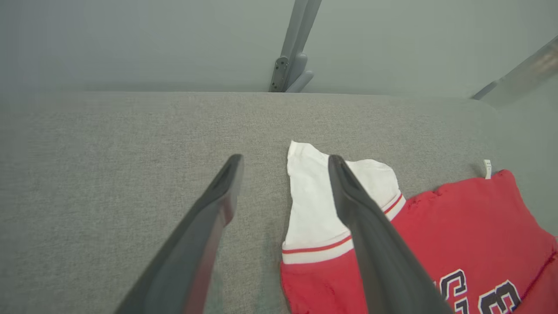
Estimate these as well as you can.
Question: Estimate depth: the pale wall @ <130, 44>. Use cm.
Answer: 46 cm

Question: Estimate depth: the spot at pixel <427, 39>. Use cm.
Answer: 64 cm

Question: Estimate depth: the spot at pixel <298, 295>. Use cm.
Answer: 19 cm

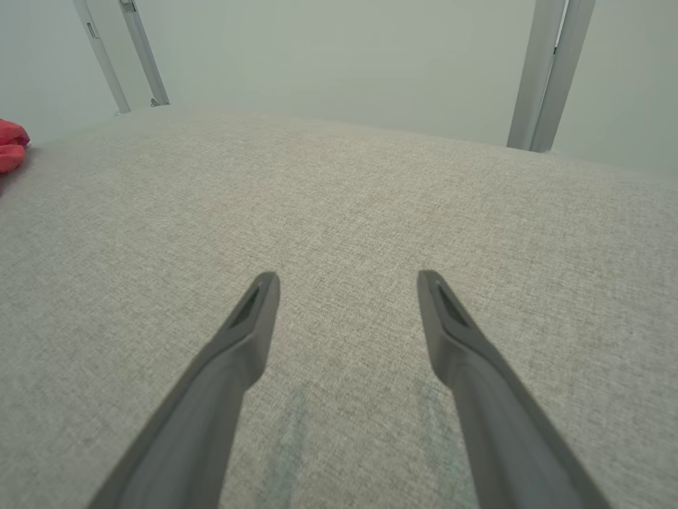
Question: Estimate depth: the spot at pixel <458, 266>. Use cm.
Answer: 18 cm

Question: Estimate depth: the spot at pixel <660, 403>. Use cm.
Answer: 12 cm

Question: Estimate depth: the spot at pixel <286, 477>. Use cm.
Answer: 12 cm

